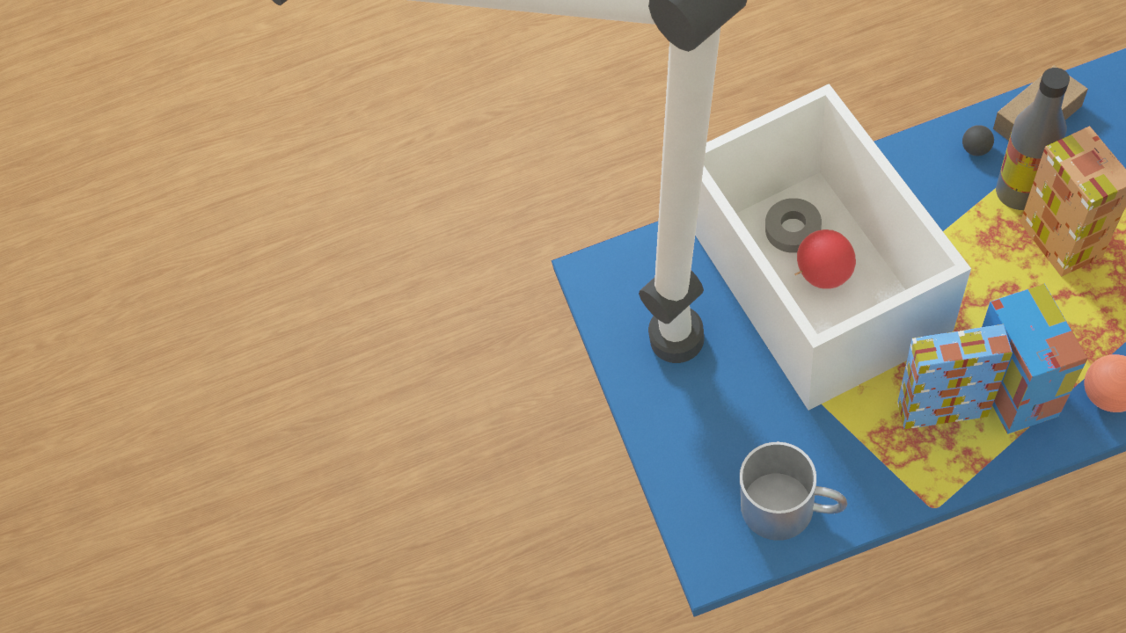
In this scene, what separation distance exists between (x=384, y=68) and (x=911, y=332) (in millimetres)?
1805

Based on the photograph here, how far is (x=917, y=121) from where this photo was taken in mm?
2739

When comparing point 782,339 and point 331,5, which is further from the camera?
point 331,5

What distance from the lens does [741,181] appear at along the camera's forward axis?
5.399 ft

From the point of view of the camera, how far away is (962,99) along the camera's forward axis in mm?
2750

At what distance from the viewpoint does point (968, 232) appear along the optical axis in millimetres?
1649

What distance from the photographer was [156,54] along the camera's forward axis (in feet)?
10.23

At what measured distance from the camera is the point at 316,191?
9.401 ft

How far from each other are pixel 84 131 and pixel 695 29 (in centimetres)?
240.7

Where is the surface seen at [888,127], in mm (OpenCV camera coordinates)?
(689, -402, 2743)

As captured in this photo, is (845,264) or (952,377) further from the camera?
(845,264)

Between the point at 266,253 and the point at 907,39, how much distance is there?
1.48m

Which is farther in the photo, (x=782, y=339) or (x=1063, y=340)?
(x=782, y=339)

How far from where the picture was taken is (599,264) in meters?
1.70

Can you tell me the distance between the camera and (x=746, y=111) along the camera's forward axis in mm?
2811

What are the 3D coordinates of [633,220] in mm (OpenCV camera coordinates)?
(149, -202, 2719)

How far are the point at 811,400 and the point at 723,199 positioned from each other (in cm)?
26.2
